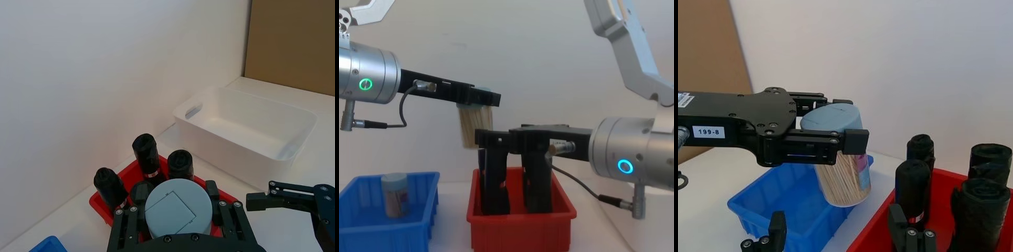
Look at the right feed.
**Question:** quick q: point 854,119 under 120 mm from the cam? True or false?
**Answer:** False

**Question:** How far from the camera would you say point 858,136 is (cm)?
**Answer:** About 17.9 cm

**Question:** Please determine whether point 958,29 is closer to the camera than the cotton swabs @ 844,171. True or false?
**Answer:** False

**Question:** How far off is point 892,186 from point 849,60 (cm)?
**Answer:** About 29.3 cm

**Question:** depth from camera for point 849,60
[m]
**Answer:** About 0.576 m

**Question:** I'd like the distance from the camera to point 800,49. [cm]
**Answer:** About 64.3 cm

